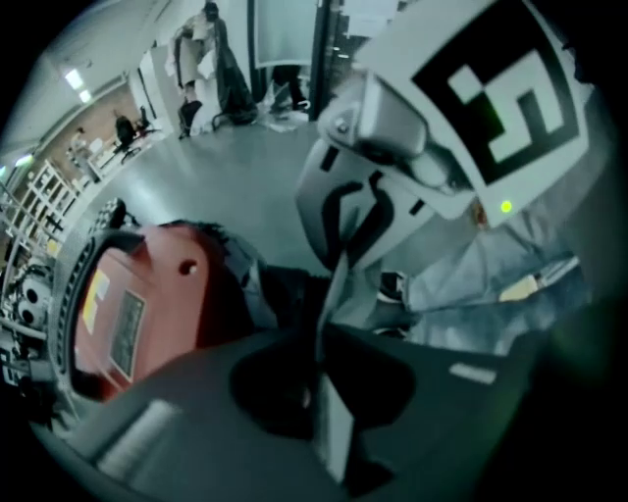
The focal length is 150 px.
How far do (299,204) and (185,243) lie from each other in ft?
0.320

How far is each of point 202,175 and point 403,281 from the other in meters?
1.348

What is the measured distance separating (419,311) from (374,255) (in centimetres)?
47.4

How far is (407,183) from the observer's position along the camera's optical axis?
0.095 meters

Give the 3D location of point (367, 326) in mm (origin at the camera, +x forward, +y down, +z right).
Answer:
(448, 255, 177)

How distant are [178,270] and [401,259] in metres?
0.718

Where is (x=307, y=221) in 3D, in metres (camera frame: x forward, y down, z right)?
(0.126, -0.026, -0.006)

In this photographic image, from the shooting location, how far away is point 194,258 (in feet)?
0.292

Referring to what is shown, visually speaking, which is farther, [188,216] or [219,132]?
[219,132]

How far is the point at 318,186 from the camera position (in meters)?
0.109

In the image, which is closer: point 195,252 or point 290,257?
point 195,252

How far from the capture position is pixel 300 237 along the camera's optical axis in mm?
628

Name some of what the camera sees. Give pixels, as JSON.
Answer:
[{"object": "red vacuum cleaner", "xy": [147, 305]}]

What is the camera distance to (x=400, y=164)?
0.087m

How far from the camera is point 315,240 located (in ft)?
0.442

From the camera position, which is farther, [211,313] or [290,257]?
[290,257]

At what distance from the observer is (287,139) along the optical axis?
1.079m

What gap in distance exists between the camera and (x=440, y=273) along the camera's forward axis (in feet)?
1.206
